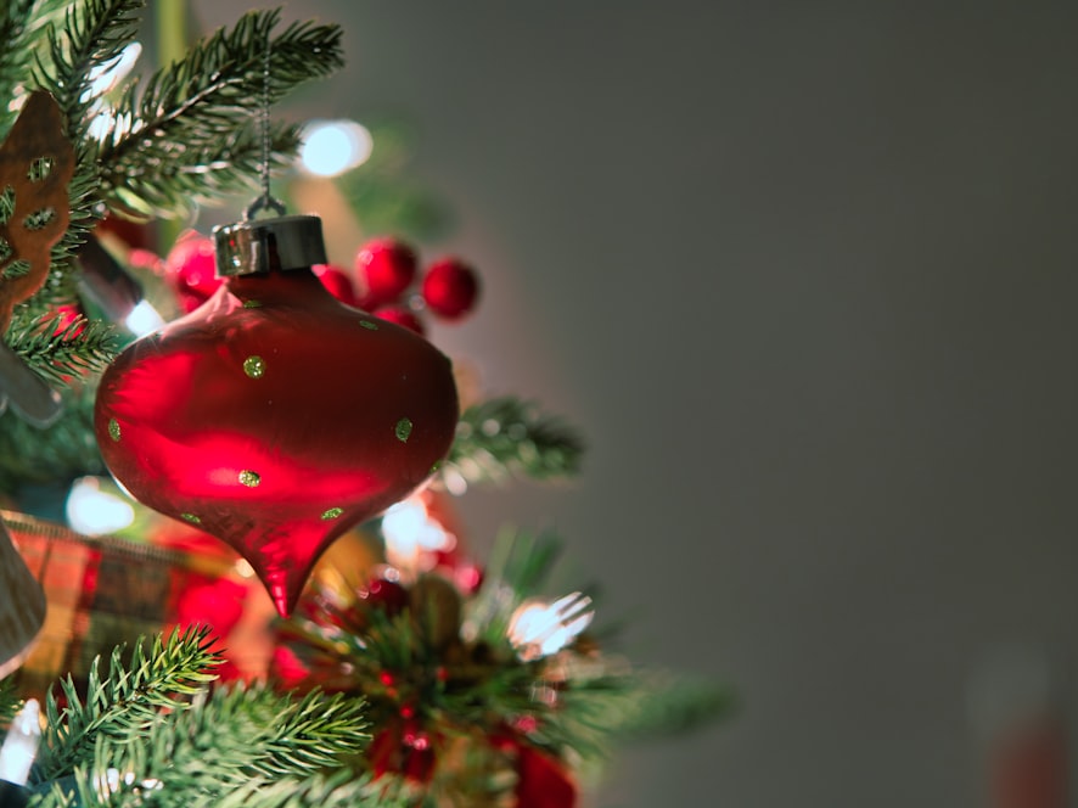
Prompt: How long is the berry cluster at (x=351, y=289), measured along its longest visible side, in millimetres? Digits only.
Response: 78

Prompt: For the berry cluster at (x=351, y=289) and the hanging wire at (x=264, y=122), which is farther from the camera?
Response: berry cluster

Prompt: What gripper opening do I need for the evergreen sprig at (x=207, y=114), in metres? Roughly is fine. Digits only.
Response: 0.03

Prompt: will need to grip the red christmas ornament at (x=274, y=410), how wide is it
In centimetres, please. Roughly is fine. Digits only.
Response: 7

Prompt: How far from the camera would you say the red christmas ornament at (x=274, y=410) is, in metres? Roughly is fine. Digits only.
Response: 0.30

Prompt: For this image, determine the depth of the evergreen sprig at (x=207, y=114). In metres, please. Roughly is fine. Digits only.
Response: 0.35

